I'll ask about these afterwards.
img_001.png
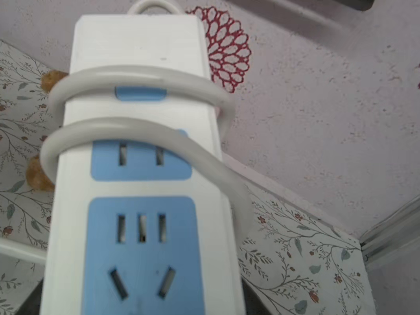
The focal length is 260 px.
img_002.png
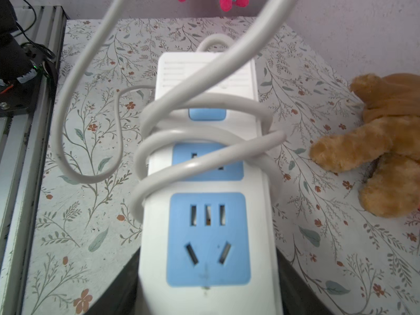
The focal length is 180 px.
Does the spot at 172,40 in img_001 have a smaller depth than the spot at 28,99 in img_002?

yes

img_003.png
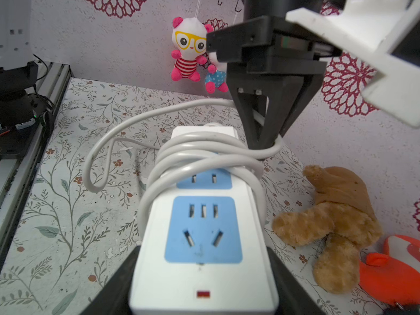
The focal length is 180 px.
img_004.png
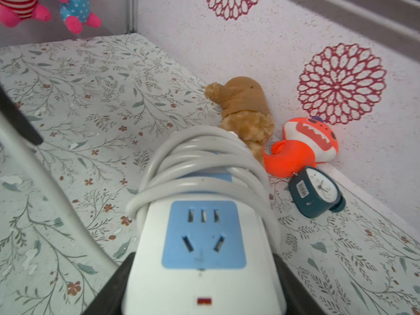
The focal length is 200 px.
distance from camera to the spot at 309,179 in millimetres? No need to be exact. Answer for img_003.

455 millimeters

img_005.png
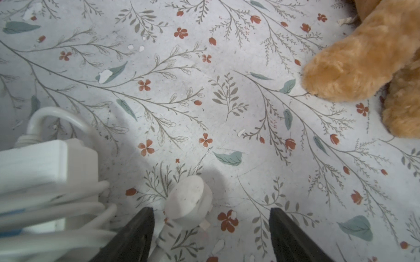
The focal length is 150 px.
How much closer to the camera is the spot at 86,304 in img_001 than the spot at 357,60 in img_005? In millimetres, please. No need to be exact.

74 millimeters

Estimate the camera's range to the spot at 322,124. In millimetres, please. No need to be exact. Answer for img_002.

394 millimeters

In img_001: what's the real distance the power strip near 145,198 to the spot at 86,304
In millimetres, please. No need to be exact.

32 millimeters

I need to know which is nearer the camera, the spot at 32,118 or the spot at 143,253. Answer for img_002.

the spot at 143,253

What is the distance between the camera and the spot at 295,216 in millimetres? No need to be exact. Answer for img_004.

414 millimeters

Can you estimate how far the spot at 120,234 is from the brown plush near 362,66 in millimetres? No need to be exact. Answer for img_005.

222 millimeters

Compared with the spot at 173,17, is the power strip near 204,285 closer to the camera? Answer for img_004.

yes

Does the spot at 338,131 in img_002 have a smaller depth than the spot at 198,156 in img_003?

no

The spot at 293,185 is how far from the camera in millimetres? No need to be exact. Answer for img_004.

437 millimeters

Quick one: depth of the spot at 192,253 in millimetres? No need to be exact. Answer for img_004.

76 millimeters

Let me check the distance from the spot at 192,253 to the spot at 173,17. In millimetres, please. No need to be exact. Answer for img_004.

768 millimeters

